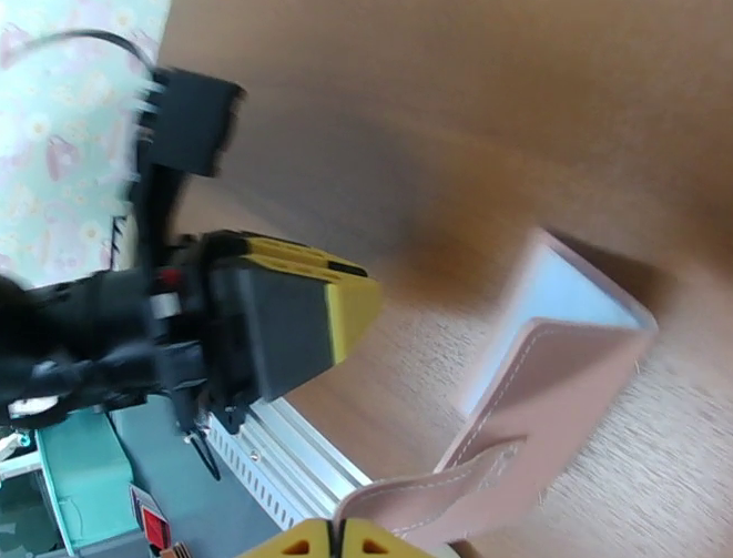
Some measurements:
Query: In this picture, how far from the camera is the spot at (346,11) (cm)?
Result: 27.5
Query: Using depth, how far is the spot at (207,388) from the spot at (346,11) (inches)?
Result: 9.8
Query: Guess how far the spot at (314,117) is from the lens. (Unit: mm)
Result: 304
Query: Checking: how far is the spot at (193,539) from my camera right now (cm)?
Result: 52.8
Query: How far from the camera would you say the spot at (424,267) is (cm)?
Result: 25.4
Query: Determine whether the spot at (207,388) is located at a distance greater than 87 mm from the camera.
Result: Yes.
